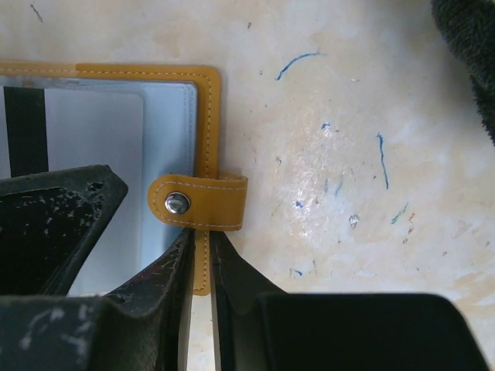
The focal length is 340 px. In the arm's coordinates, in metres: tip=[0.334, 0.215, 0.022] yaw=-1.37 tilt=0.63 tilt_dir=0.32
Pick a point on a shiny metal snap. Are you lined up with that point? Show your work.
Shiny metal snap: at (177, 202)
Spot straight below the gripper: (202, 229)
Error right in the image ≈ -0.008 m
Error up in the image ≈ 0.020 m
Image right, in the arm's axes = (cos(yaw), sin(yaw)) = (cos(-1.37), sin(-1.37)) = (0.199, -0.980)
Image up, in the arm's axes = (-sin(yaw), cos(yaw)) = (0.980, 0.199)
Move = error right * image right + error up * image up = -0.008 * (0.199, -0.980) + 0.020 * (0.980, 0.199) = (0.018, 0.012) m
New position = tip + move = (0.334, 0.215) + (0.018, 0.012) = (0.352, 0.227) m
Distance to move = sqrt(0.018^2 + 0.012^2) = 0.022 m
Lined up (within 0.02 m)? 0.022 >= 0.02, so no
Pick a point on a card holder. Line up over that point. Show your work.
Card holder: at (138, 72)
Spot straight below the gripper: (202, 229)
Error right in the image ≈ -0.026 m
Error up in the image ≈ 0.069 m
Image right, in the arm's axes = (cos(yaw), sin(yaw)) = (cos(-1.37), sin(-1.37)) = (0.199, -0.980)
Image up, in the arm's axes = (-sin(yaw), cos(yaw)) = (0.980, 0.199)
Move = error right * image right + error up * image up = -0.026 * (0.199, -0.980) + 0.069 * (0.980, 0.199) = (0.062, 0.039) m
New position = tip + move = (0.334, 0.215) + (0.062, 0.039) = (0.396, 0.254) m
Distance to move = sqrt(0.062^2 + 0.039^2) = 0.073 m
Lined up before moving (within 0.02 m)? 0.073 >= 0.02, so no
